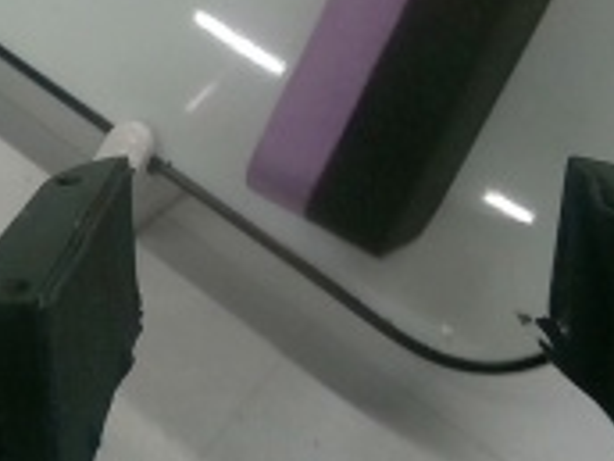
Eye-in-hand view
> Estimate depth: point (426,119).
12.8 centimeters
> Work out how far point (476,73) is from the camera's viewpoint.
12.7 centimeters
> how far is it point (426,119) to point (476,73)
1.1 centimeters
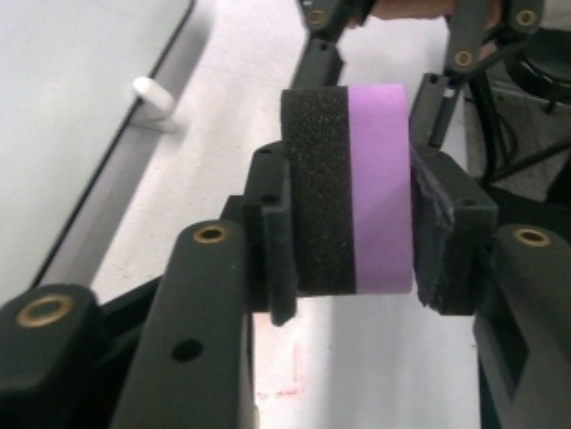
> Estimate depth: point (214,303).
6.3 centimeters
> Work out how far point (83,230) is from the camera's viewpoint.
21.1 centimeters
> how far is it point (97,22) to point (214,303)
20.1 centimeters
